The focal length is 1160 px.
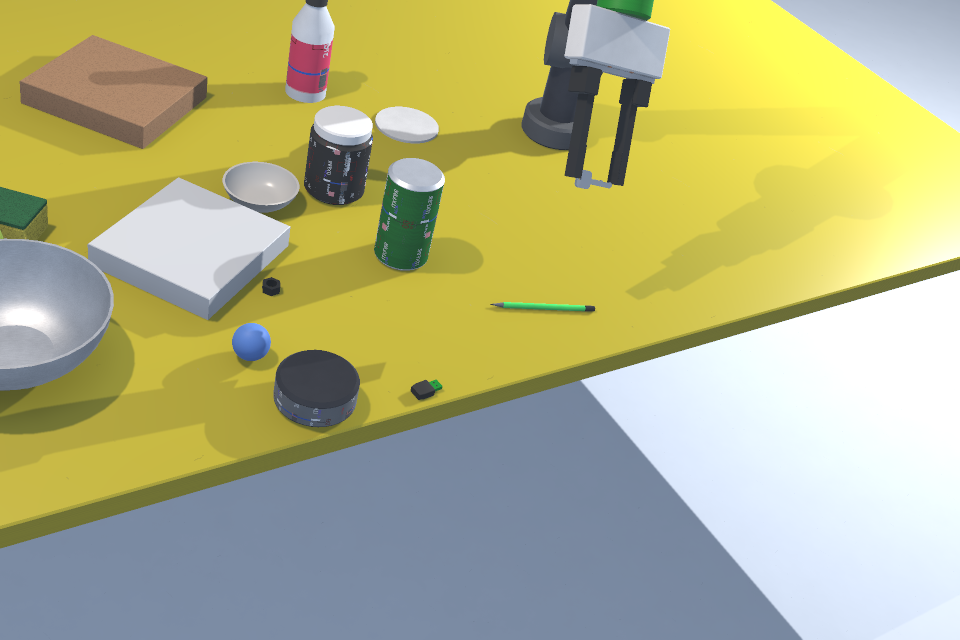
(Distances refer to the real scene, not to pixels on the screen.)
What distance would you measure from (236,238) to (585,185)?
0.402 metres

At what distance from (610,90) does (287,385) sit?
0.915m

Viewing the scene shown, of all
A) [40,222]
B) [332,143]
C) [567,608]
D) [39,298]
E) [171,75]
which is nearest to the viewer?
[39,298]

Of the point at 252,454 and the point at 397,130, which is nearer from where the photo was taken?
the point at 252,454

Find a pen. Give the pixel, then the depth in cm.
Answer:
(545, 306), 138.4 cm

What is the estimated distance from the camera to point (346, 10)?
188.3 cm

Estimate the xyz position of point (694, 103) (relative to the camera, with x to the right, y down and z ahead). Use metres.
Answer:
(0.347, -0.350, 1.880)

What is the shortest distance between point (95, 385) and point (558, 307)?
21.11 inches

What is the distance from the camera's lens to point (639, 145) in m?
1.739

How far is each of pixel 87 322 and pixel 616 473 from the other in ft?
3.876

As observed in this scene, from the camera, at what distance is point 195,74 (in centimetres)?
157.2

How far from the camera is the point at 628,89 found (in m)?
1.334

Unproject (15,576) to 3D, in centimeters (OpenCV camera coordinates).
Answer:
(-68.4, 37.8, 171.4)

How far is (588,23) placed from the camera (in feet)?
4.136

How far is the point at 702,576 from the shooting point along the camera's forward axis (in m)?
1.981

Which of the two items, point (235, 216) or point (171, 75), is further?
point (171, 75)

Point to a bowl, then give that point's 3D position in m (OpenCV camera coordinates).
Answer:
[260, 186], at (-0.275, -0.167, 1.455)

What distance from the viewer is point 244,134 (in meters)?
1.546

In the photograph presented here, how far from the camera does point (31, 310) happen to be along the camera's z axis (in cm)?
119.8
